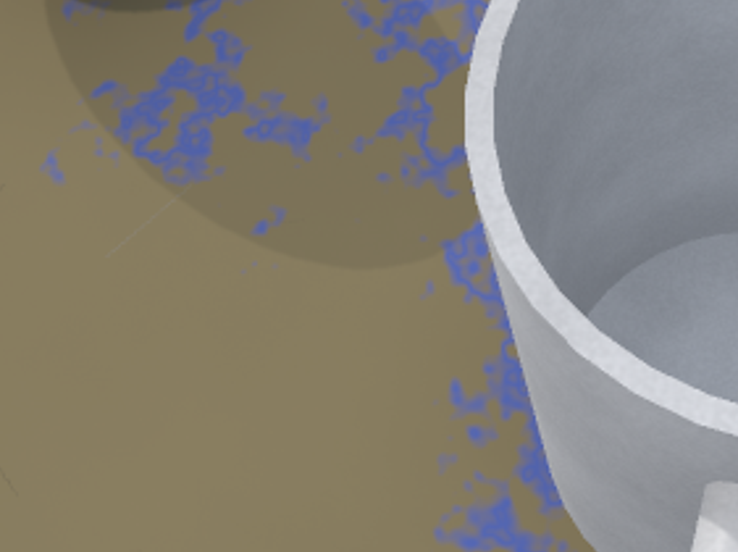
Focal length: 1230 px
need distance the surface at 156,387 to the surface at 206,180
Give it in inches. The direct distance between the surface at 156,387 and the surface at 206,180 works out to 1.8 inches.
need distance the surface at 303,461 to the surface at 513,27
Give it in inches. The direct distance between the surface at 303,461 and the surface at 513,27 works out to 4.7 inches.
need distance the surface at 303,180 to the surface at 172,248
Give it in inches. The direct distance between the surface at 303,180 and the surface at 172,248 works out to 1.2 inches.
